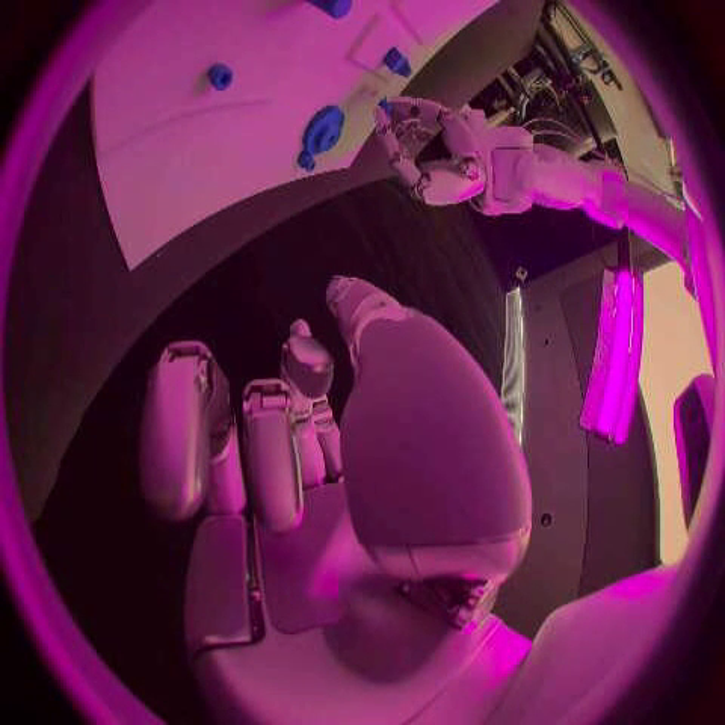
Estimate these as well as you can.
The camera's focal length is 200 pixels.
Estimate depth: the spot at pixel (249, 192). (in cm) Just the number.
19.5

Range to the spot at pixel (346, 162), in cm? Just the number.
31.4

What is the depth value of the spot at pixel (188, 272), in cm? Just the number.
21.2

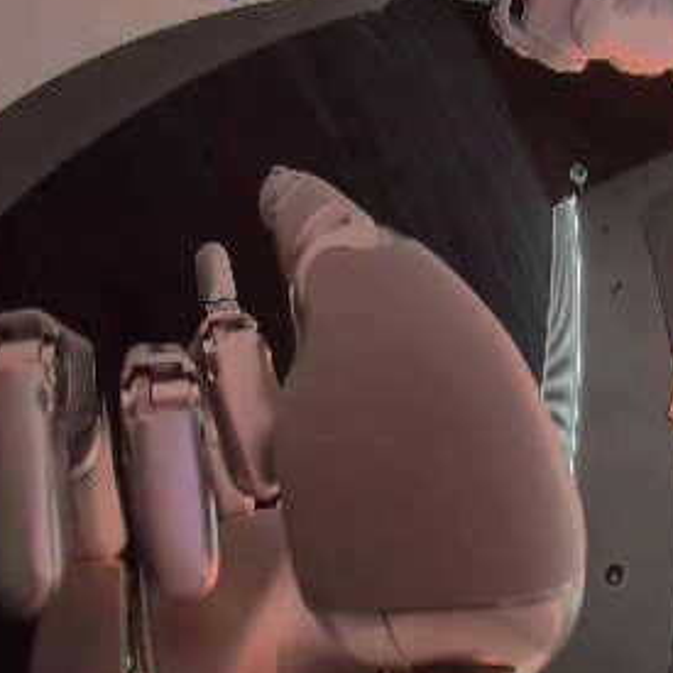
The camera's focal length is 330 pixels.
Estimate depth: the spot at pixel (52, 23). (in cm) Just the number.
10.6

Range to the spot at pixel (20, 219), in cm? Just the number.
19.4

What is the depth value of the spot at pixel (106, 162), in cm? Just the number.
25.4

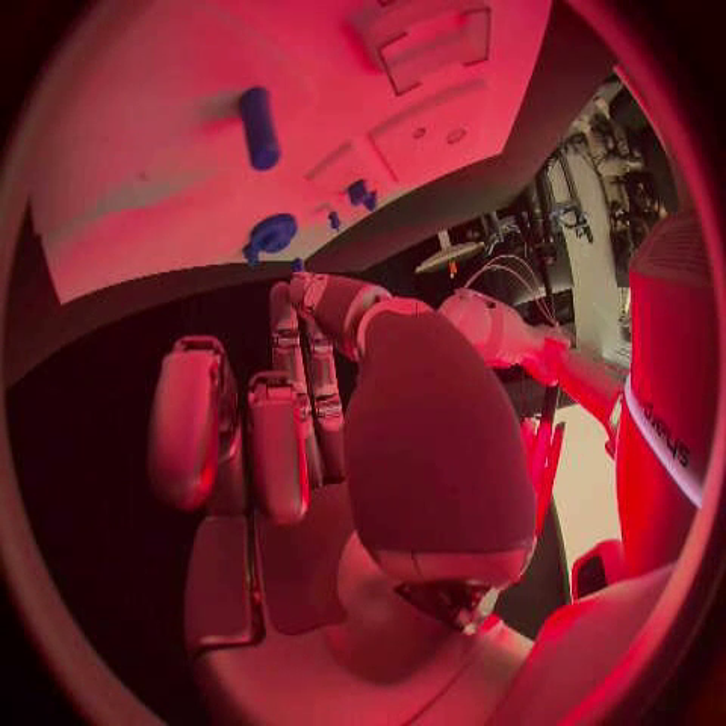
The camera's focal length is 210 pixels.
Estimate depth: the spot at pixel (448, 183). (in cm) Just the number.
27.0

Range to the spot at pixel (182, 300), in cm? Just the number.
25.3

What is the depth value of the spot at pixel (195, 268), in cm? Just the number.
21.5

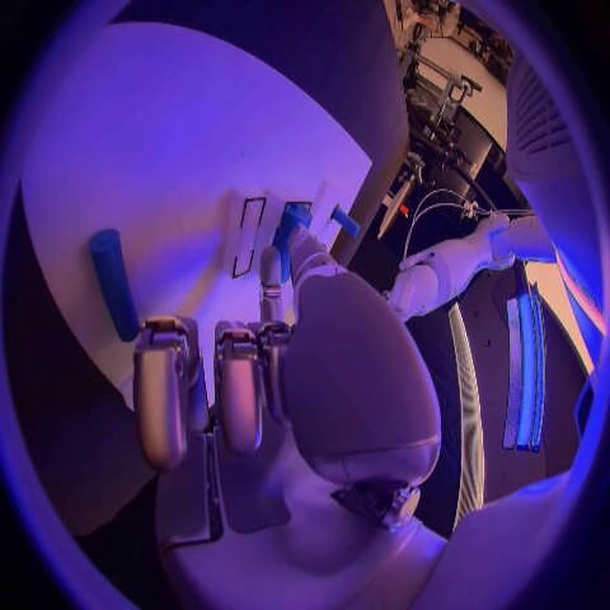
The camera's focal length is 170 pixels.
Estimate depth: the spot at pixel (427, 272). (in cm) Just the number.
29.9

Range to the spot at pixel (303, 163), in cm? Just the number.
12.9

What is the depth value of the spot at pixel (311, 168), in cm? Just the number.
14.2

